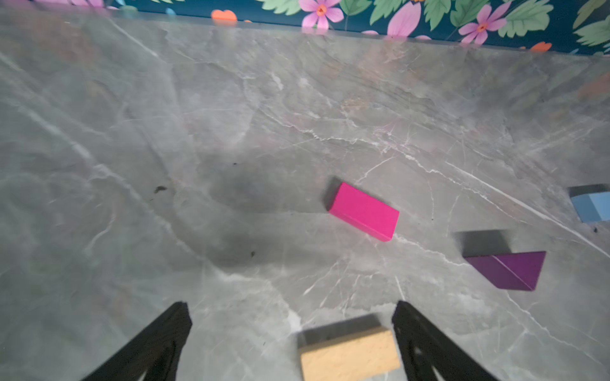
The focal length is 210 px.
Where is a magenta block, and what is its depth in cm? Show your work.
Location: (356, 208)
Opposite edges: (336, 197), (395, 228)
Size in pixels = sqrt((395 - 336)^2 + (228 - 197)^2) = 67 px
Real size ≈ 6.0 cm
Depth = focal length * real size / size in pixels = 210 * 6.0 / 67 = 18.8 cm
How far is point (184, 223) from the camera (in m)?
0.192
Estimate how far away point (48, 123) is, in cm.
20.7
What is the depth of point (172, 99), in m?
0.231
